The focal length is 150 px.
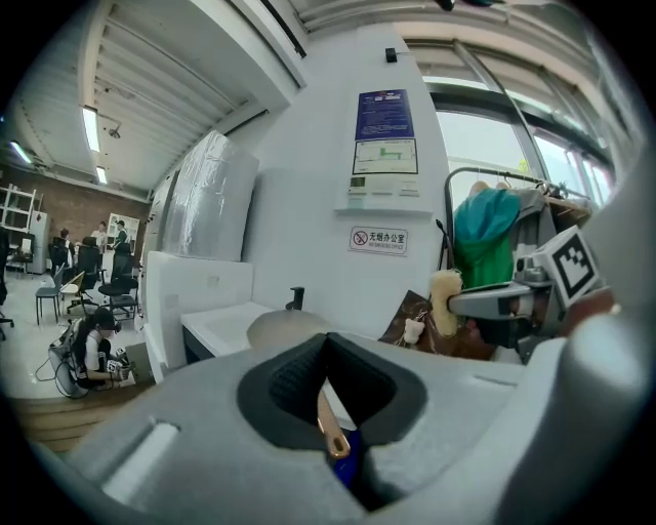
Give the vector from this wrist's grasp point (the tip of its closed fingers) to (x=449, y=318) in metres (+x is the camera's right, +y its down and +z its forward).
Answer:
(0.154, 0.025, 0.054)

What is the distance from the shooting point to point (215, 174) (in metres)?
0.644

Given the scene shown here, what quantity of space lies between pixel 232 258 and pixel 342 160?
801 millimetres

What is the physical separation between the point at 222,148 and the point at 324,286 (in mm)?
920

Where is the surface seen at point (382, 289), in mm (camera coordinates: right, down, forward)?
(240, 130, 625)

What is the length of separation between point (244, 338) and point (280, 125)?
146.0 cm

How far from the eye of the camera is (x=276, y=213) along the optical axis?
87.7cm

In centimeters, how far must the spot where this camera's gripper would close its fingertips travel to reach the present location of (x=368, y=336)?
61.4

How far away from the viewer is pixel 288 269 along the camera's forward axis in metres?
0.804

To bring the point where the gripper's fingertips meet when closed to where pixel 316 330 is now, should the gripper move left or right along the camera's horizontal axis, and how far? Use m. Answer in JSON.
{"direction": "left", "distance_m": 0.045}

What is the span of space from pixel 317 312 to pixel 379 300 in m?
0.298

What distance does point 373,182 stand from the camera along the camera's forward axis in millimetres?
633

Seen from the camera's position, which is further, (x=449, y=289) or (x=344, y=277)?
(x=344, y=277)

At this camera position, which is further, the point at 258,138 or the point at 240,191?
the point at 258,138

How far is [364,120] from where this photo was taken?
68.1cm

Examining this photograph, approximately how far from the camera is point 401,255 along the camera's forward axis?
2.003ft

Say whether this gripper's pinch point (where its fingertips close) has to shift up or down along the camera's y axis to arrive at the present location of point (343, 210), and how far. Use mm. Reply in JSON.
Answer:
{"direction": "up", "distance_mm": 278}

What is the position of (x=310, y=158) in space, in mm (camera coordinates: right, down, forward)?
(-96, -605, 832)

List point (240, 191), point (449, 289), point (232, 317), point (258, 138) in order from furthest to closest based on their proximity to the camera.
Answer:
point (258, 138), point (240, 191), point (232, 317), point (449, 289)

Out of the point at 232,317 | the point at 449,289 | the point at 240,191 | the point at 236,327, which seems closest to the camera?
the point at 449,289

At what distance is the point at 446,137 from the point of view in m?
0.812

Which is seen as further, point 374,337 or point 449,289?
point 374,337

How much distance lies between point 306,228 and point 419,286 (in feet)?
1.950

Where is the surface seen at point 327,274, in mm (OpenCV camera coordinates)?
(7, 72, 723)

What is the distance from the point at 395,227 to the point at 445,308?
52.3 cm

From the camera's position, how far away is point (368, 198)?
0.636 m

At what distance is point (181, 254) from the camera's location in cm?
54.9
